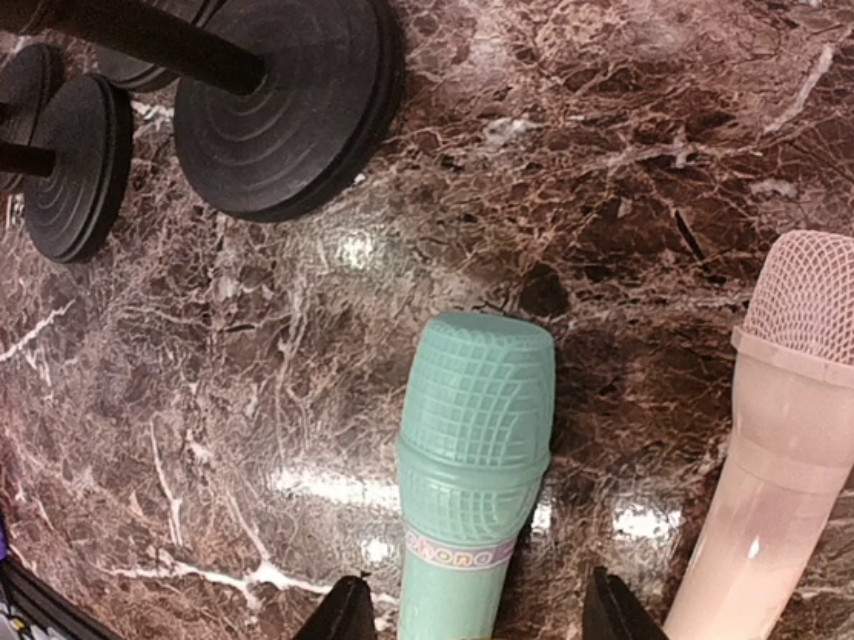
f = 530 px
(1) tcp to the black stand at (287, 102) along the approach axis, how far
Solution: 12.6 centimeters.
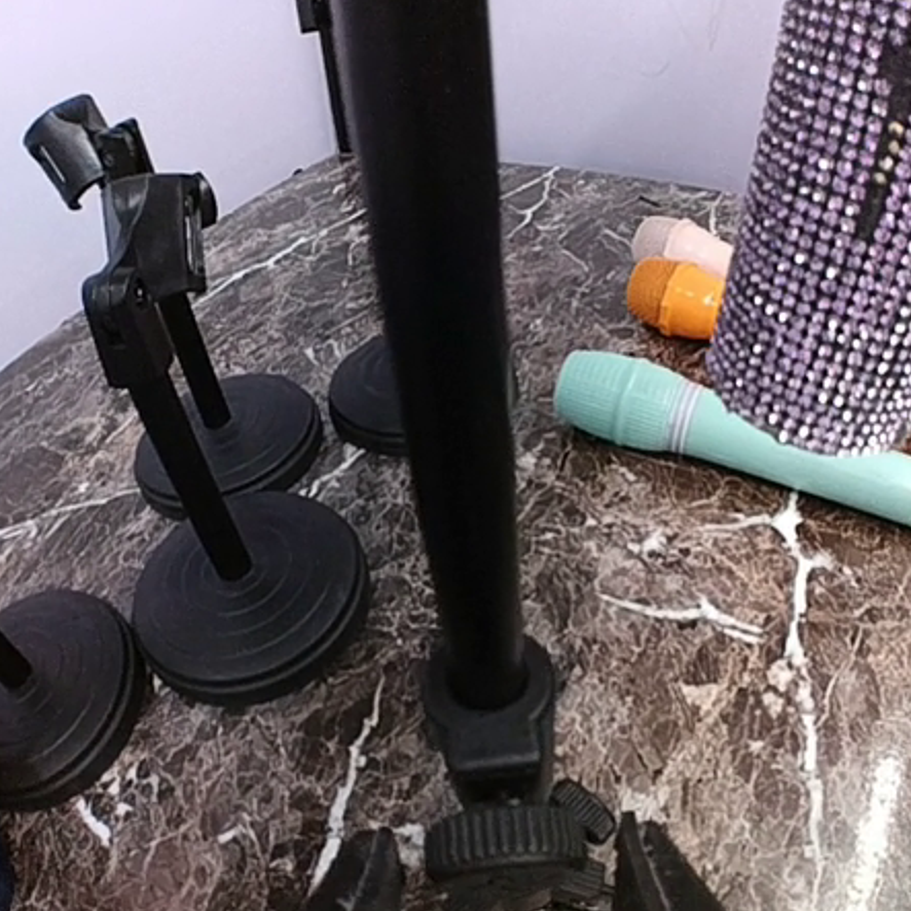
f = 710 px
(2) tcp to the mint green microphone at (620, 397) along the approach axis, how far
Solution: 25.7 centimeters.
